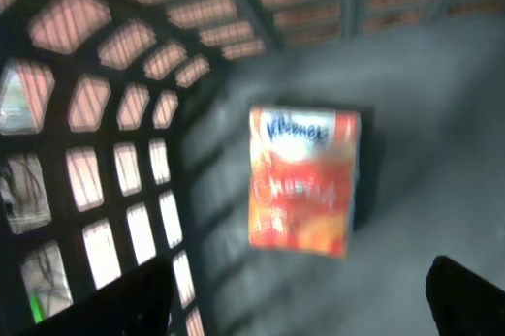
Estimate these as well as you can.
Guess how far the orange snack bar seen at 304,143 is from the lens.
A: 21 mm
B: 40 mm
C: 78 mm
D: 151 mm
D
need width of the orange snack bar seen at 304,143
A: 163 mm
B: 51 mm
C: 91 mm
B
